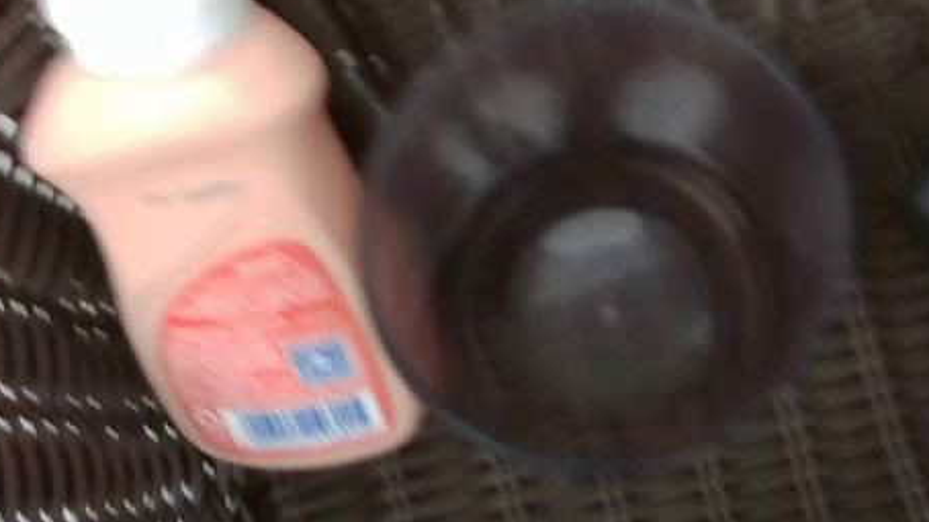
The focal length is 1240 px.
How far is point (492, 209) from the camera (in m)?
0.259
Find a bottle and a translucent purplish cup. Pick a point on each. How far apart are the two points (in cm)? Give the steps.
Bottle: at (181, 121), depth ~ 18.2 cm
Translucent purplish cup: at (608, 215), depth ~ 26.7 cm
Difference across the image ~ 6.6 cm
Depth difference = 26.7 - 18.2 = 8.5 cm
Straight-line distance = sqrt(difference across the image**2 + depth difference**2) = sqrt(6.6**2 + 8.5**2) = 10.8 cm
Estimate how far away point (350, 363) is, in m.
0.227
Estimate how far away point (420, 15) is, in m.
0.231
